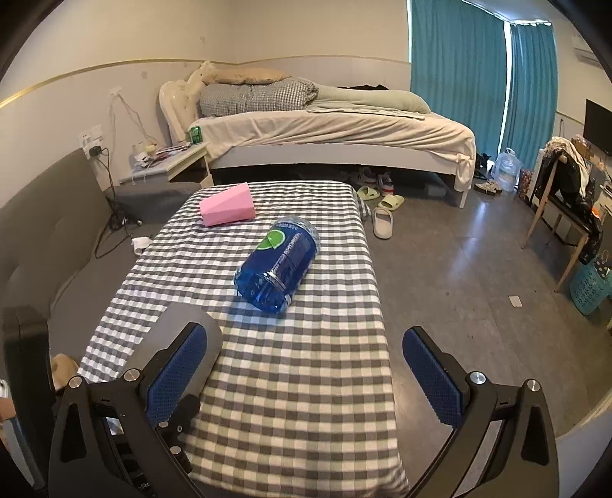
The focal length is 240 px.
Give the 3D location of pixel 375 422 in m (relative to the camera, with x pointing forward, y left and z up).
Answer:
(0.165, -0.062, -0.146)

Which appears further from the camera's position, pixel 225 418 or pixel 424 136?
pixel 424 136

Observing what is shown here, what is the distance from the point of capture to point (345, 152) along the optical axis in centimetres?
133.7

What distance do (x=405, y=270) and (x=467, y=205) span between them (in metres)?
1.050

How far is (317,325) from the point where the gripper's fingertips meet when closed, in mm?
129

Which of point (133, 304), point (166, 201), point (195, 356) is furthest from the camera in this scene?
point (166, 201)

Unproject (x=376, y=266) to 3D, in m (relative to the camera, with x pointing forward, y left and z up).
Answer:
(1.048, -0.324, -0.041)

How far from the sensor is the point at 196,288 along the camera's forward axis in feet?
0.983

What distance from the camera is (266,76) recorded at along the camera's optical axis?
134.0 cm

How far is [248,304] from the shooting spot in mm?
277

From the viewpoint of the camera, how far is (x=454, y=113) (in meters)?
2.161

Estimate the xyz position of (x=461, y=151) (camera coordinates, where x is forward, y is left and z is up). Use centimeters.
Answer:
(119.5, -102.5, 69.5)

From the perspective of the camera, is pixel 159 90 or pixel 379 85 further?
pixel 379 85

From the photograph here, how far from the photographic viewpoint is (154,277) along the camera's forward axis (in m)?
0.313

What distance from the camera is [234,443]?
15.2 centimetres

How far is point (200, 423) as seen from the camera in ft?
0.537

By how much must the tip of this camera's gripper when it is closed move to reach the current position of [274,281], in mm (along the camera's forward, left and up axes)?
(101, 32, 13)

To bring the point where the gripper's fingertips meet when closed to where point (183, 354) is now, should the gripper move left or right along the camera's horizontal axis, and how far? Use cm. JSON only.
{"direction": "left", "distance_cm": 5.2}

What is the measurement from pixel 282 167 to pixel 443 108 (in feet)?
7.485

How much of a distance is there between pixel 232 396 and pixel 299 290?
150 mm

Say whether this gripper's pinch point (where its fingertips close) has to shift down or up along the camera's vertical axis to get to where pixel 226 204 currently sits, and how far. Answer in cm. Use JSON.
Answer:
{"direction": "up", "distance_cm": 12.8}

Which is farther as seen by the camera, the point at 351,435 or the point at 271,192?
the point at 271,192

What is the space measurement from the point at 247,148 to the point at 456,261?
1.396 meters

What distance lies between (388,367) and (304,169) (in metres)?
1.749

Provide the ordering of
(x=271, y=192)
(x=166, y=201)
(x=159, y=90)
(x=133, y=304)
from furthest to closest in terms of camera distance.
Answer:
(x=159, y=90)
(x=166, y=201)
(x=271, y=192)
(x=133, y=304)

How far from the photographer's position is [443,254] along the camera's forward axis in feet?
3.571

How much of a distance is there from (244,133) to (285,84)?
485 mm
